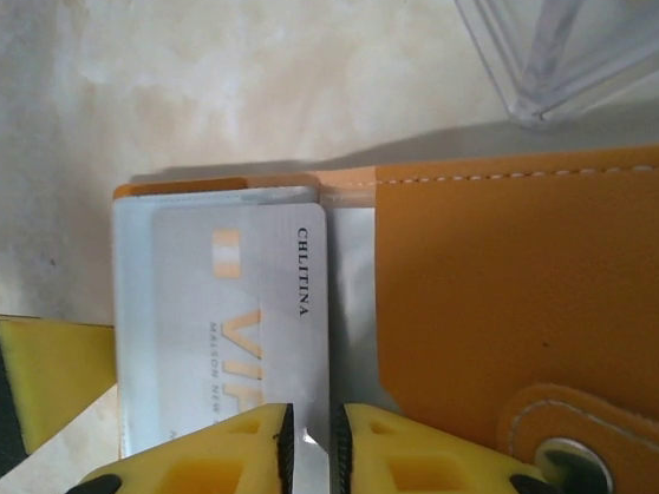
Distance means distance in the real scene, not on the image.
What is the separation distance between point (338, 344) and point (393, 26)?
66 millimetres

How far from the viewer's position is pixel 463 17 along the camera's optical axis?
85 millimetres

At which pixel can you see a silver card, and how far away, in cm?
(220, 317), 10.9 cm

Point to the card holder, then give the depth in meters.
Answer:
[503, 282], 0.072 meters

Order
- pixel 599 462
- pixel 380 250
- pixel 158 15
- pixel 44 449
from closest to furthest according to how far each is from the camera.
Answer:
pixel 599 462 < pixel 380 250 < pixel 158 15 < pixel 44 449

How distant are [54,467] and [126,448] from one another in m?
0.10

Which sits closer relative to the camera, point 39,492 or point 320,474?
point 320,474

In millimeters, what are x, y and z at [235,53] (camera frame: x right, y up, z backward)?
(-24, 50, -119)

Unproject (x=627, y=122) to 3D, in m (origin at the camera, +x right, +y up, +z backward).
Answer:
(0.045, 0.019, -0.071)

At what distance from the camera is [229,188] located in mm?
118

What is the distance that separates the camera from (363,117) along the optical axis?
98mm

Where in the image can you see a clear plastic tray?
[550, 34]

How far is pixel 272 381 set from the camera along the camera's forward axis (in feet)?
0.33

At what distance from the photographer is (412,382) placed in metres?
0.08

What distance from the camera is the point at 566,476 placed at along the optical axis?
65 millimetres

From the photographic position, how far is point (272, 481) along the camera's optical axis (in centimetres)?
6.5

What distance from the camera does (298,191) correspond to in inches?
3.91

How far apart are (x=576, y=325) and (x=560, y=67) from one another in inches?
1.63

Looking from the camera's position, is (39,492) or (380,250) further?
(39,492)

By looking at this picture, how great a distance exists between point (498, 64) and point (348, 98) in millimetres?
31
